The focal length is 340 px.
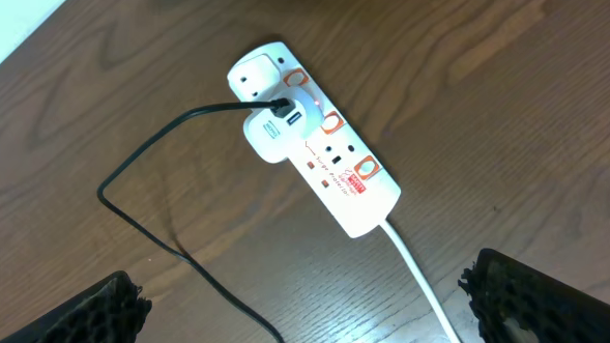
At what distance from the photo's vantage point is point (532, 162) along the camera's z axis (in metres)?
0.318

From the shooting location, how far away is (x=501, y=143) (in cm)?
32.2

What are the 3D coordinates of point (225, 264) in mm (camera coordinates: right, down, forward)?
(-86, 100, 360)

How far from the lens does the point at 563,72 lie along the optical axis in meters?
0.314

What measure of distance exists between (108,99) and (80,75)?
0.048 meters

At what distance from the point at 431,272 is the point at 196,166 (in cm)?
26.4

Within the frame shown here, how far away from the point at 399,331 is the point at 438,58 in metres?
0.270

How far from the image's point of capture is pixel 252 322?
14.06 inches

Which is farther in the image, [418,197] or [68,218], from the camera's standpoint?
[68,218]

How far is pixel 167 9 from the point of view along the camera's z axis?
361mm

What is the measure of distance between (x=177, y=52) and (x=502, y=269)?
37.0 centimetres

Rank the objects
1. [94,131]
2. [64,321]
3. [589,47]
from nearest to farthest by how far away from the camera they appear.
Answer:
[64,321] < [589,47] < [94,131]

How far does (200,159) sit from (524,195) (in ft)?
1.060

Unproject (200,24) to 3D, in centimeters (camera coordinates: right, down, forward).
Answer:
(-11.3, -15.9, 35.6)

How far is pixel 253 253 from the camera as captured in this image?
356mm

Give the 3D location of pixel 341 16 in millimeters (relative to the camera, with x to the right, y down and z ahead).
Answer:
(36, -158, 339)

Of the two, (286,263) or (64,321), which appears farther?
(286,263)

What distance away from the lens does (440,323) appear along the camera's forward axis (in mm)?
331

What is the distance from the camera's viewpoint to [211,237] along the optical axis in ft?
1.185

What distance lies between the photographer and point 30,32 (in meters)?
0.387

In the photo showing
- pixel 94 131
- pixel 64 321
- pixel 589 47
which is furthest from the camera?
pixel 94 131

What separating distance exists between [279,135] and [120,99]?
209 millimetres

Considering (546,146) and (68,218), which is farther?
(68,218)
